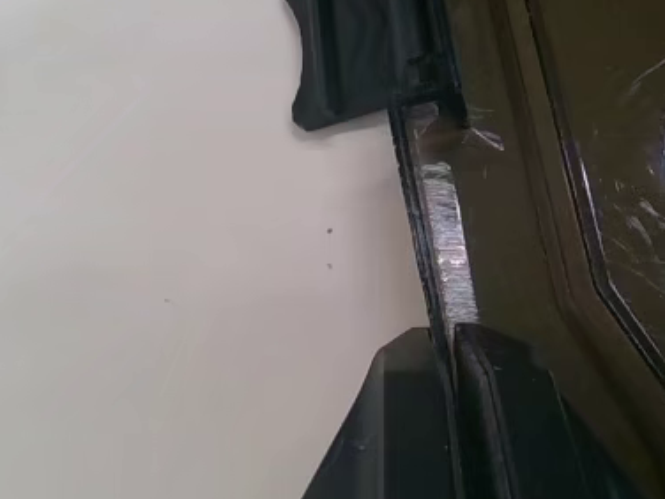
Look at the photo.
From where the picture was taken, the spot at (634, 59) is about 4.2 inches away.
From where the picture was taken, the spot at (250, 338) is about 4.6 inches away.
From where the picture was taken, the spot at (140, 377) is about 4.7 inches away.
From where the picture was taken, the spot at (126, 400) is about 4.7 inches away.
